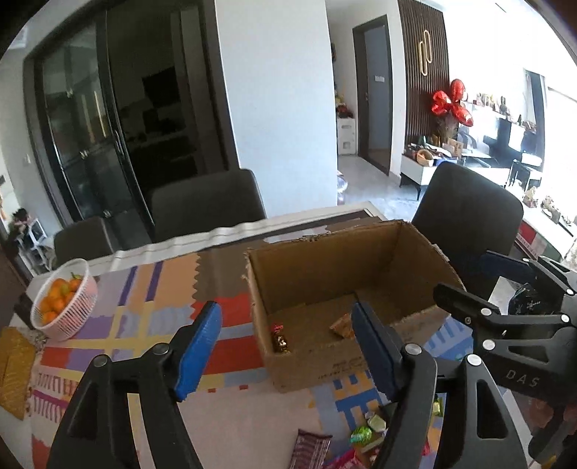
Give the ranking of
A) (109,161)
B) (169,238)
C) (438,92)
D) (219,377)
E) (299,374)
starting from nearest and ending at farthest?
(299,374) → (219,377) → (169,238) → (109,161) → (438,92)

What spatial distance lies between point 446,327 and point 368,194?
2155mm

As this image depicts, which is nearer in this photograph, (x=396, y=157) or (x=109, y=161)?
(x=109, y=161)

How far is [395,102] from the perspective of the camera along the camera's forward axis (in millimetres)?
2052

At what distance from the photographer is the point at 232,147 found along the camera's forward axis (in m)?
1.202

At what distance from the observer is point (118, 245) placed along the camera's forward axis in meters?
1.535

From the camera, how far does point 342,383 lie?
266 millimetres

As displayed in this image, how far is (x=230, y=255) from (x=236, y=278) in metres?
0.082

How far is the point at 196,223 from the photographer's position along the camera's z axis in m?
0.691

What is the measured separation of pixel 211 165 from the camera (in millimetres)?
1446

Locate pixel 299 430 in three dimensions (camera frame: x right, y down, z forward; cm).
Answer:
(1.5, 24.9, 21.1)

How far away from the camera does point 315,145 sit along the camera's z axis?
4.269ft

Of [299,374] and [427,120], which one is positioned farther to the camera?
[427,120]

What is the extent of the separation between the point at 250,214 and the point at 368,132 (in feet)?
10.556

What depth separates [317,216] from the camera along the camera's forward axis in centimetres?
62.9

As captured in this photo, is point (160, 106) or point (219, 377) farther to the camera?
point (160, 106)

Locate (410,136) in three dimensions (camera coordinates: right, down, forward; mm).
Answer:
(1335, -1097, 2088)

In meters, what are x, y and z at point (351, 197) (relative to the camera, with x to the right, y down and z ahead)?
(0.647, -0.385, 2.265)

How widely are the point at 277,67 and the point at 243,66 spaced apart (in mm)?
183

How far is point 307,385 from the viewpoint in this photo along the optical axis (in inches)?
9.79

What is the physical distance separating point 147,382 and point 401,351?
0.099 metres

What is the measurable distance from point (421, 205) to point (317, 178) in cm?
80.0

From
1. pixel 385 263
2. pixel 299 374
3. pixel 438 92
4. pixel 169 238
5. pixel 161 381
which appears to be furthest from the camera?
pixel 438 92
